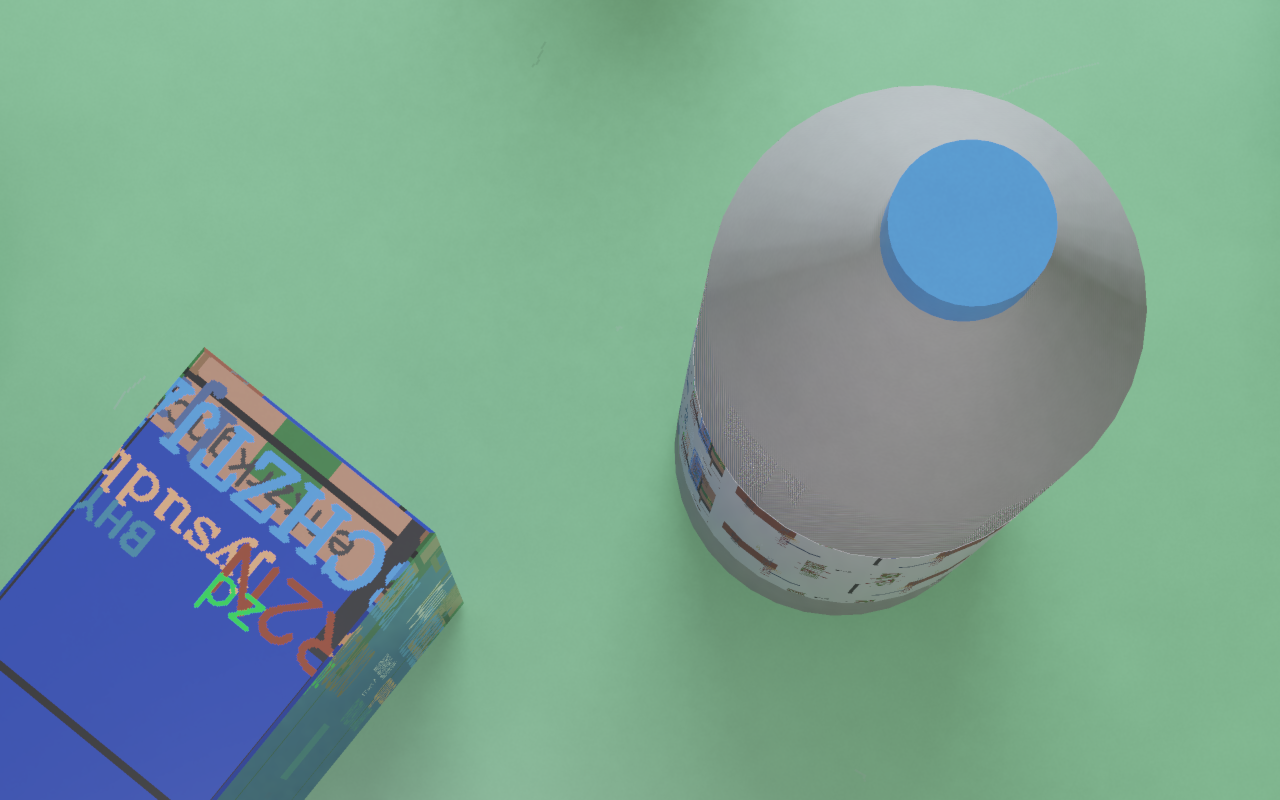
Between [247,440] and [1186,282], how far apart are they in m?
0.303

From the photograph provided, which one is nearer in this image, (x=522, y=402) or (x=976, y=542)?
(x=976, y=542)

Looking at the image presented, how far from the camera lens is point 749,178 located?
66.7 cm

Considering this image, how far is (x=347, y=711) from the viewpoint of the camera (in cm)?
81.6

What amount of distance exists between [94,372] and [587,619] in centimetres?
14.8

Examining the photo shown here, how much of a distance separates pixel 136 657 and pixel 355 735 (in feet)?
0.587

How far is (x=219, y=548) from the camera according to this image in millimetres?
710

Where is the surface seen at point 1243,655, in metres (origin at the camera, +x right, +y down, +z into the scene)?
(0.161, 0.068, 0.890)

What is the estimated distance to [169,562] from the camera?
70.9 centimetres

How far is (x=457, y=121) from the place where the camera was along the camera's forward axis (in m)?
0.907

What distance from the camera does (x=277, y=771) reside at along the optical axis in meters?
0.770

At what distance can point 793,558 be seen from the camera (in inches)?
30.76

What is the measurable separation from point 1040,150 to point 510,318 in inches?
10.84

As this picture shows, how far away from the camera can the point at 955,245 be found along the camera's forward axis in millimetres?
588

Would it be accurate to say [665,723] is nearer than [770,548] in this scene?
No

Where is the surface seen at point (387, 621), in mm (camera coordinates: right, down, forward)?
(-57, 50, 753)

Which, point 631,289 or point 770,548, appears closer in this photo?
point 770,548

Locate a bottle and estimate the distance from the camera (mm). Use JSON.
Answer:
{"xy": [901, 345], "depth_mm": 618}
